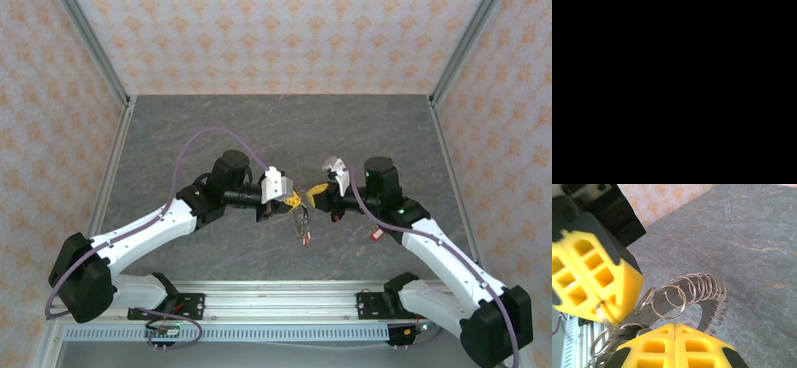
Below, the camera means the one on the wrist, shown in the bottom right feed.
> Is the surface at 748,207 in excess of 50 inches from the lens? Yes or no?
no
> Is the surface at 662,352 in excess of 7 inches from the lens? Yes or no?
no
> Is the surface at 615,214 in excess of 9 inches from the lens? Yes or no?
no
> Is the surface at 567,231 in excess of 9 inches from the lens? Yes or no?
no
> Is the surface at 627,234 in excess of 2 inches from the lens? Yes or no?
yes
